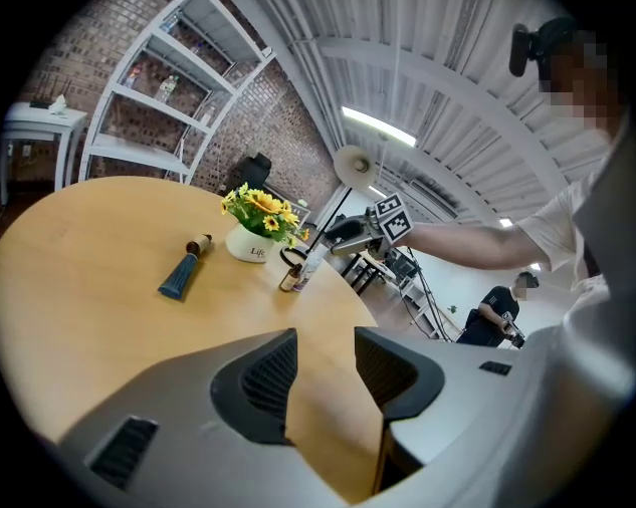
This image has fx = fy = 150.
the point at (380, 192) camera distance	472.0 cm.
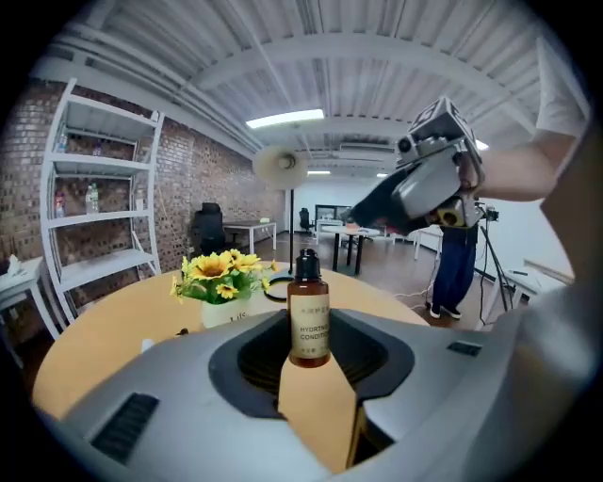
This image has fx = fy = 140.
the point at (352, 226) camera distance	261.5 cm.
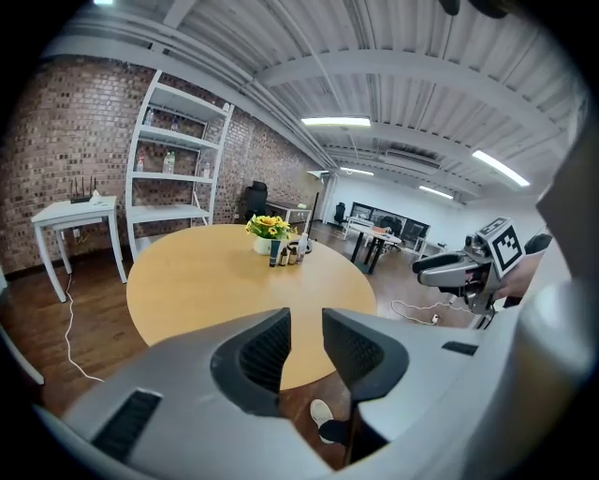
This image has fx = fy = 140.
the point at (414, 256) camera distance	466.2 cm.
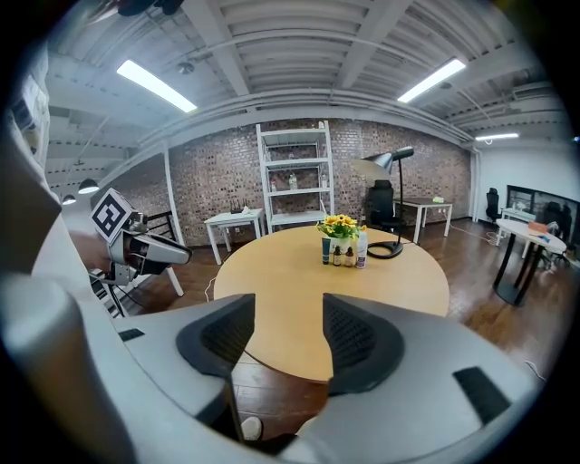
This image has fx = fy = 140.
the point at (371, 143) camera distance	224.6 cm.
